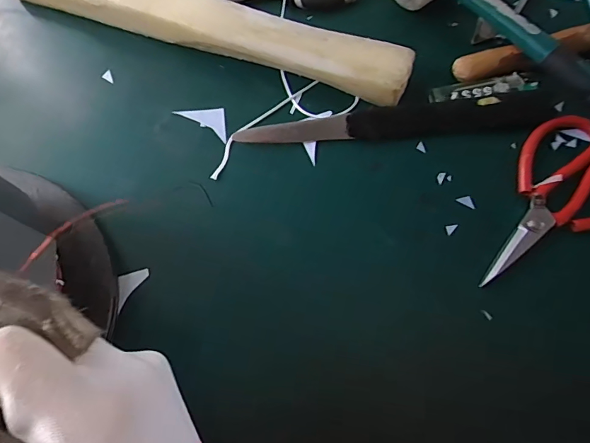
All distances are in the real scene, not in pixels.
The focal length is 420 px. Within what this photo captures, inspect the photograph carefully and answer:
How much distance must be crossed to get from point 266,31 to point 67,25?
0.576 feet

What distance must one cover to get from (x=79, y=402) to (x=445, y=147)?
11.25 inches

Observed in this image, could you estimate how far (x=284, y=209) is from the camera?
0.317 m

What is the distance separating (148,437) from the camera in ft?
0.525

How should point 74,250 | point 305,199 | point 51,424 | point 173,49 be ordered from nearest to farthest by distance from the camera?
point 51,424 → point 74,250 → point 305,199 → point 173,49

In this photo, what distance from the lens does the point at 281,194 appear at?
318mm

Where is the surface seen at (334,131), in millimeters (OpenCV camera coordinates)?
(30, -68, 322)

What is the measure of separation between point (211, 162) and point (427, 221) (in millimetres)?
166

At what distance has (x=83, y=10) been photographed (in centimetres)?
34.6

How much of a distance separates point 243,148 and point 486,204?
18.3cm

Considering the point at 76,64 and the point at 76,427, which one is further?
the point at 76,64

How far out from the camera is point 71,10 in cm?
35.1

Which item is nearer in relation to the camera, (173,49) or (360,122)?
(360,122)

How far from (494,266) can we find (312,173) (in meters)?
0.143

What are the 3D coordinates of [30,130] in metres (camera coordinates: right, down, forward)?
(-0.199, -0.069, 0.320)

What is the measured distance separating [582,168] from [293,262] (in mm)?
221

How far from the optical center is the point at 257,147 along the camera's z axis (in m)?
0.324

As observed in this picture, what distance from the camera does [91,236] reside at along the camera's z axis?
0.941 feet

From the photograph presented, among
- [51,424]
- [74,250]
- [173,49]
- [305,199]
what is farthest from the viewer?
[173,49]

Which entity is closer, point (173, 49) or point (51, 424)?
point (51, 424)

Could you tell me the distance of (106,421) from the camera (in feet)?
0.476

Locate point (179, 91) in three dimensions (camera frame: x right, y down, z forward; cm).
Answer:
(-9.3, -10.4, 34.1)

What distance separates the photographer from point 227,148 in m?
0.323
